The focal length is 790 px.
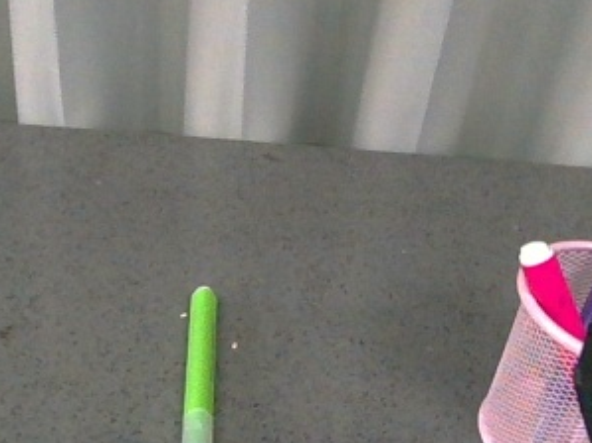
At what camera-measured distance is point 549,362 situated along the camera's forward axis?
379 mm

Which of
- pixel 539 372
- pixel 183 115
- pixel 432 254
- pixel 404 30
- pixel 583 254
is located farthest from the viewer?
pixel 183 115

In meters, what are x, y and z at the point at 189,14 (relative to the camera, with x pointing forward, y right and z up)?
(0.626, -0.086, 0.167)

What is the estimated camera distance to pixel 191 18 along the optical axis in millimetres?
624

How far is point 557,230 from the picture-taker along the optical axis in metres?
0.617

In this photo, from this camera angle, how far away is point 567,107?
27.40 inches

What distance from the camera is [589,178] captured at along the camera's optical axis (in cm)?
69.0

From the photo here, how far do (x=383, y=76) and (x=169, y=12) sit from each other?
183mm

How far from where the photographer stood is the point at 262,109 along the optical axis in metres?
0.660

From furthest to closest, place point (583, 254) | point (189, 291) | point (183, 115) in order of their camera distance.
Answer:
point (183, 115) > point (189, 291) > point (583, 254)

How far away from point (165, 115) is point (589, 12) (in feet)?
1.171

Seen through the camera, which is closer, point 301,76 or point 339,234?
point 339,234

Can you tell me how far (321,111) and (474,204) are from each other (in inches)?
6.16

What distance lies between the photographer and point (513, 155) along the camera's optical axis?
734 millimetres

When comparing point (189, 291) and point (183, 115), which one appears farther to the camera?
point (183, 115)

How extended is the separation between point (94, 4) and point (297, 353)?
32.6 centimetres

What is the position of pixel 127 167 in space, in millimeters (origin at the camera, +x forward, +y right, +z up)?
(618, -134, 44)

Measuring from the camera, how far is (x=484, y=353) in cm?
49.4

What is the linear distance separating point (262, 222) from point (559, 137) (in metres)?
0.292

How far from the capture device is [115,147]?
0.642 m

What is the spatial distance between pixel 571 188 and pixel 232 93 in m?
0.283

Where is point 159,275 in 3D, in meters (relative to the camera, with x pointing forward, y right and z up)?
(0.510, -0.089, -0.035)

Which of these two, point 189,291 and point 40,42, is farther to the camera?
point 40,42
